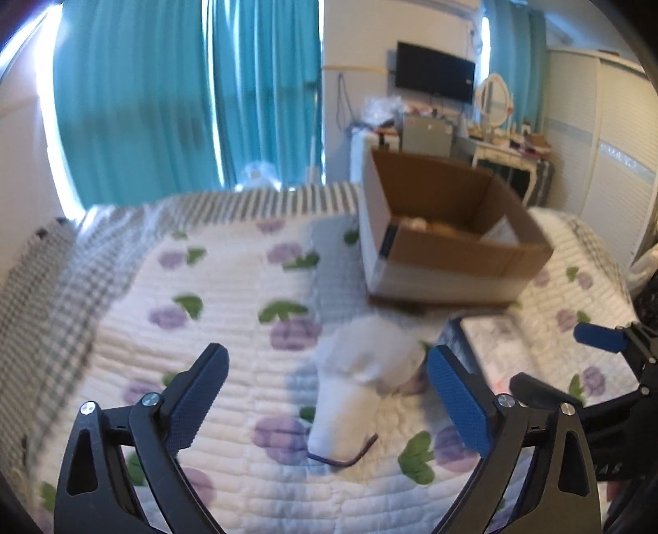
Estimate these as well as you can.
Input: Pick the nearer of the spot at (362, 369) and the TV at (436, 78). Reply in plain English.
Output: Closer: the spot at (362, 369)
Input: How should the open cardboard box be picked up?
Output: Keep it upright and hold it firmly by its sides so that nothing inside falls out.
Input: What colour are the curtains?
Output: The curtains are turquoise blue.
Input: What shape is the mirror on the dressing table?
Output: The mirror is oval.
